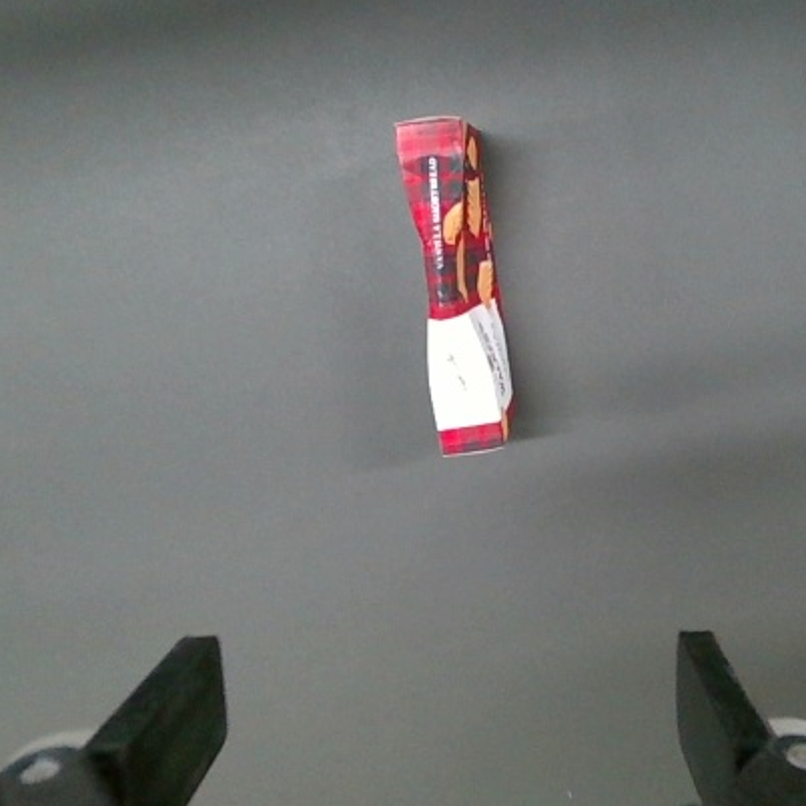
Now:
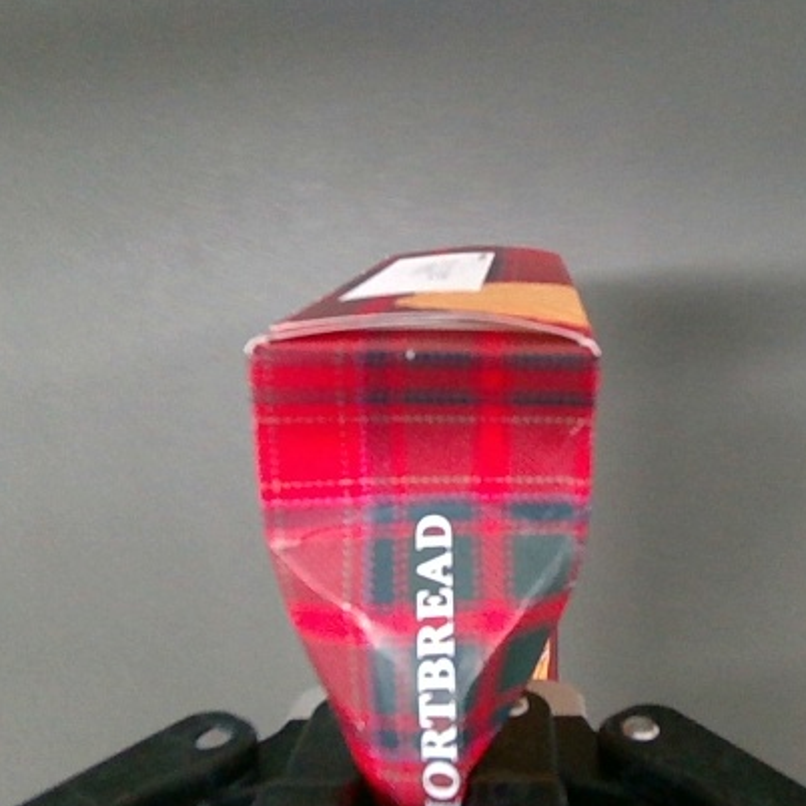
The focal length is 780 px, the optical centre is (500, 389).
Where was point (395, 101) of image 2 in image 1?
[467, 8]
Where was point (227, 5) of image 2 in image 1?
out of view
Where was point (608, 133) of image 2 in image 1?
[592, 15]
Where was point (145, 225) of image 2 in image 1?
[323, 97]
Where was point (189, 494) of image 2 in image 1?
[357, 263]
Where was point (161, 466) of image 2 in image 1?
[339, 246]
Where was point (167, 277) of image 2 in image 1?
[338, 127]
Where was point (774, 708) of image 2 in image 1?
[726, 366]
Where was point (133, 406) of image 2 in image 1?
[321, 210]
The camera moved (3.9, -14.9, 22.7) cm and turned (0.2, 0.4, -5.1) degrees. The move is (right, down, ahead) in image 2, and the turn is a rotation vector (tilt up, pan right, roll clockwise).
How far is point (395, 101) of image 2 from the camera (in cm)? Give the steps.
Match in image 1: (467, 8)
Lens distortion: small
Without the rotation = (467, 8) rotated by (-0.2, -0.4, 5.1) degrees = (495, 10)
Shift in x = 495 - 395 = 100 px
Pixels from centre = 495 - 500 = -5 px
Depth = (focal length × move right - pixels from centre × move ahead) / shift = (780 × 3.9 - (-5) × 22.7) / 100 = (3042 - (-113.5)) / 100 = 3155.5 / 100 = 31.6 cm
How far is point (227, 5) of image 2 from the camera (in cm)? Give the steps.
Match in image 1: out of view, so can't triangulate
Depth by eye ≈ 31.2 cm
